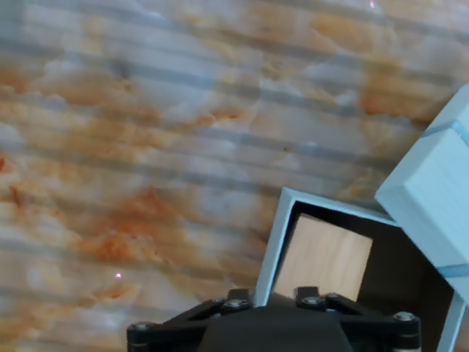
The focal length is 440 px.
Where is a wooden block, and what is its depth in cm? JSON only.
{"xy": [325, 259], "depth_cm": 32.0}
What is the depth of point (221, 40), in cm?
36.3
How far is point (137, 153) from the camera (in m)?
0.364
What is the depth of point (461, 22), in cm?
37.9
